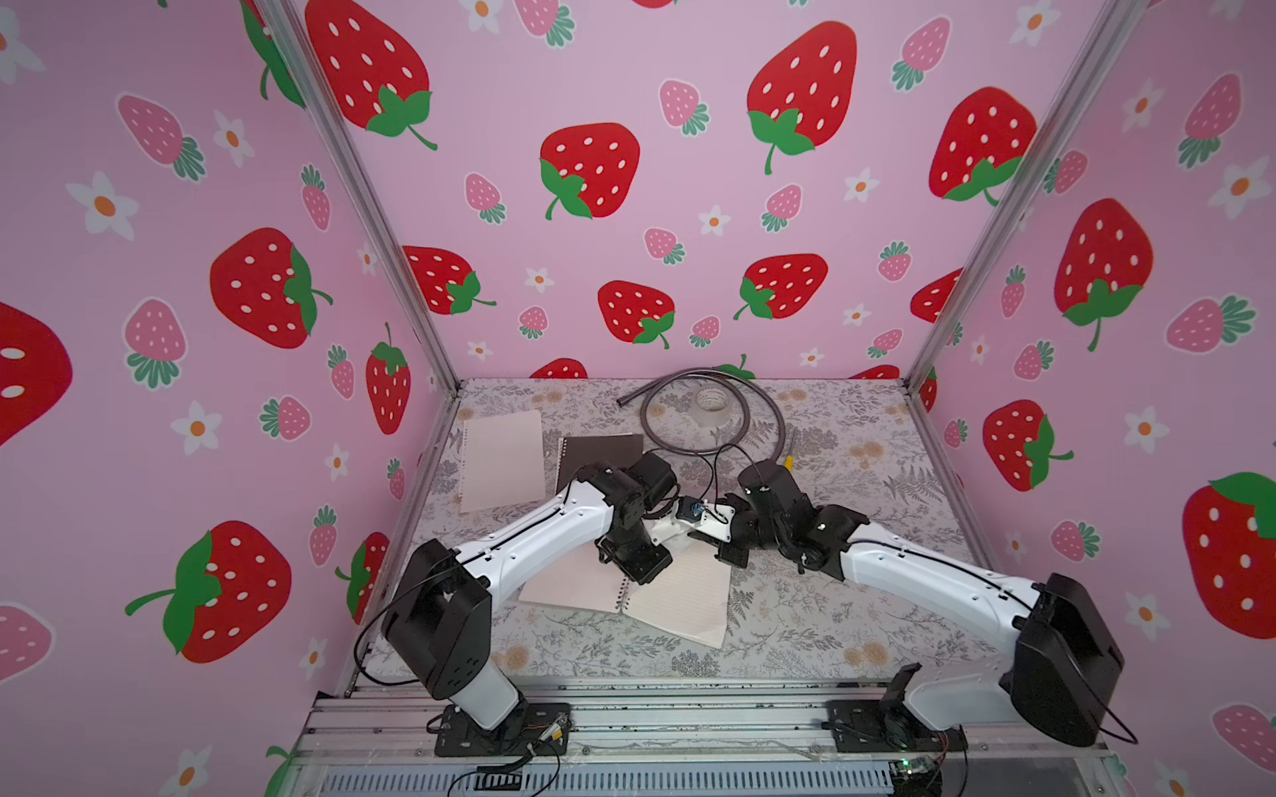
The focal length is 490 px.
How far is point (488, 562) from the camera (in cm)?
47.0
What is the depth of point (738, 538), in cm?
70.2
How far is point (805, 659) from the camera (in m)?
0.825
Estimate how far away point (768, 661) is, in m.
0.825
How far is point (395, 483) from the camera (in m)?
1.026
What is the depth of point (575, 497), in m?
0.568
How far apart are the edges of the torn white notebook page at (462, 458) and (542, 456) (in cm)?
18.0
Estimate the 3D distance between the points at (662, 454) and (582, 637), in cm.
42.2
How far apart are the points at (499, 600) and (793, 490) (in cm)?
37.8
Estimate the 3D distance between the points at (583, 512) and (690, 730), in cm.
45.8
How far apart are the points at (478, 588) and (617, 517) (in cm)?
19.7
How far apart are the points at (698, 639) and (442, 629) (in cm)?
49.1
